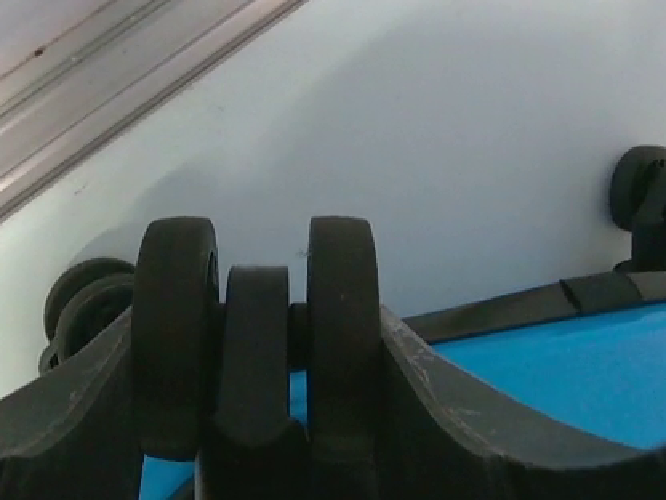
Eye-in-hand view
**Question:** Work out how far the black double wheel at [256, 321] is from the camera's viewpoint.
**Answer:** approximately 12.8 cm

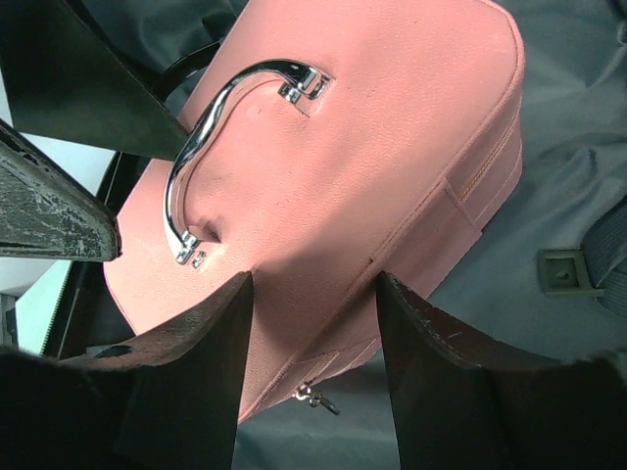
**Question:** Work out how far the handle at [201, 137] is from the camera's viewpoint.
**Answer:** approximately 16.7 cm

